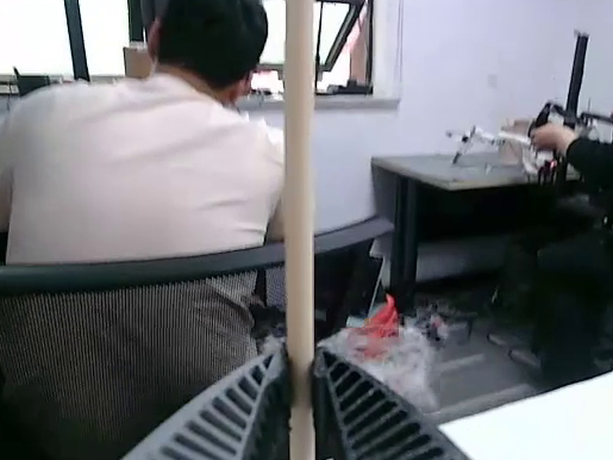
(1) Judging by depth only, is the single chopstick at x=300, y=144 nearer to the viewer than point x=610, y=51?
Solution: yes
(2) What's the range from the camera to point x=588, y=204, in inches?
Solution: Looks like 68.8 in.
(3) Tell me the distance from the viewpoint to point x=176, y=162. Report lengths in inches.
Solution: The camera is 27.0 in from point x=176, y=162.
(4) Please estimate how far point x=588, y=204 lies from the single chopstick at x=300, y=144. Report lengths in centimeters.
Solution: ~188.0 cm
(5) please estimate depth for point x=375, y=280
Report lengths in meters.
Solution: Somewhere near 1.433 m.
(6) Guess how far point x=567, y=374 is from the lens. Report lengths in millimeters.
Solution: I'd estimate 1748 mm.
